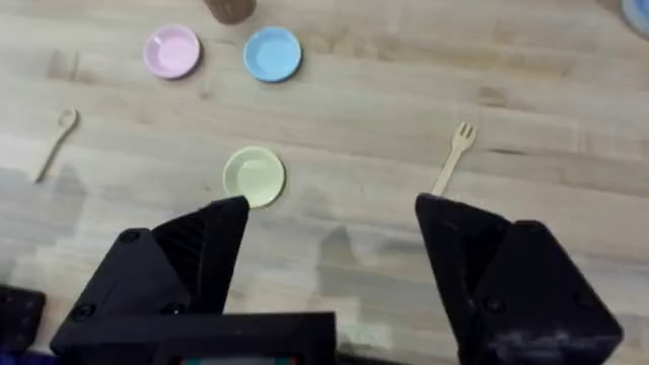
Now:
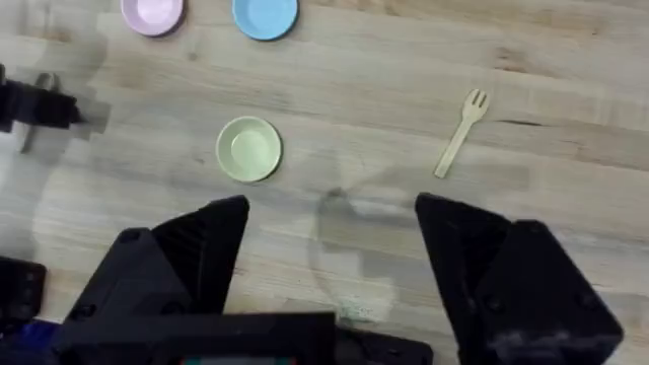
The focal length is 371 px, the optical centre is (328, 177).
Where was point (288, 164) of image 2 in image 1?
[290, 191]
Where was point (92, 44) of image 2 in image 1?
[115, 85]
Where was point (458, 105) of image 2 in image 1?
[448, 137]
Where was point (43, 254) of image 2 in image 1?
[44, 282]
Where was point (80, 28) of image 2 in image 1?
[105, 72]
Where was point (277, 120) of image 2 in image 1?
[281, 150]
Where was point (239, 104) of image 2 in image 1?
[246, 137]
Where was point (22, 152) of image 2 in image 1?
[37, 182]
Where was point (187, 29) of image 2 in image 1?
[202, 73]
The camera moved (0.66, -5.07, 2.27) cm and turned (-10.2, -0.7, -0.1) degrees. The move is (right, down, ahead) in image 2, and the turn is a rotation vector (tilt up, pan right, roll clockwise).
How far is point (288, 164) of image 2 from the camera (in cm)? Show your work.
Same point in image 1: (290, 191)
Lens distortion: small
Without the rotation = (290, 191) rotated by (10.2, 0.7, 0.1) degrees = (294, 125)
Parallax in y = 125 − 164 = -39 px
Pixels from centre = 125 − 177 = -52 px
Depth = (focal length × move down − pixels from centre × move ahead) / parallax = (371 × (-5.07) − (-52) × 2.27) / (-39) = (-1880.97 − (-118.04)) / (-39) = -1762.93 / (-39) = 45.2 cm
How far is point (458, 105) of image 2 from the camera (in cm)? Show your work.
Same point in image 1: (448, 137)
Lens distortion: small
Without the rotation = (448, 137) rotated by (10.2, 0.7, 0.1) degrees = (458, 68)
Parallax in y = 68 − 105 = -37 px
Pixels from centre = 68 − 177 = -109 px
Depth = (focal length × move down − pixels from centre × move ahead) / parallax = (371 × (-5.07) − (-109) × 2.27) / (-37) = (-1880.97 − (-247.43)) / (-37) = -1633.54 / (-37) = 44.1 cm
